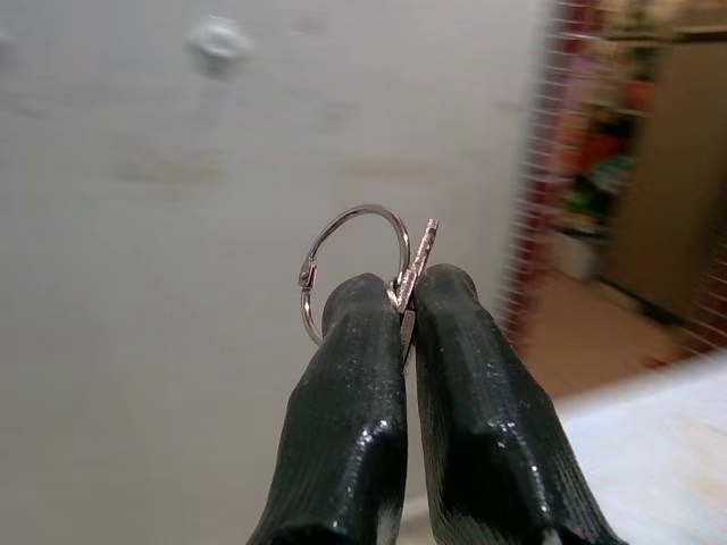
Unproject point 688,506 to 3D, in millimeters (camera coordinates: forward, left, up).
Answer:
(275, -194, -141)

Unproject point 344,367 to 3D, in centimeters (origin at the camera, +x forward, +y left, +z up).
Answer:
(6.5, 0.2, -1.4)

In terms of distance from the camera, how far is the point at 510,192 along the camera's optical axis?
81.9 centimetres

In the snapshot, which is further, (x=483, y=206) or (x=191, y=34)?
(x=483, y=206)

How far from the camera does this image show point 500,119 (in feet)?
2.583

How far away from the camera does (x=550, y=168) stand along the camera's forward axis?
0.813 m

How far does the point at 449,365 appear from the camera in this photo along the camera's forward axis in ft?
0.221

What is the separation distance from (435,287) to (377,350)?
0.081 ft

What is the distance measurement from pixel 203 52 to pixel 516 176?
54.1 centimetres

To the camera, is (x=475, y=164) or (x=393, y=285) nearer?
(x=393, y=285)

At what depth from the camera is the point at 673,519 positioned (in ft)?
0.875

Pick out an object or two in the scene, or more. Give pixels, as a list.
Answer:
- round metal key ring (353, 267)
- keys (417, 267)

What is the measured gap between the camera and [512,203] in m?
0.821

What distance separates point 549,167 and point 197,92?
58.8 cm

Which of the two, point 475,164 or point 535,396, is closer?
point 535,396

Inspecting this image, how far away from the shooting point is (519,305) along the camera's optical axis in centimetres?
86.6

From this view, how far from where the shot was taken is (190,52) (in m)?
0.517

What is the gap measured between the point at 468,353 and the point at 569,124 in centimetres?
88.0
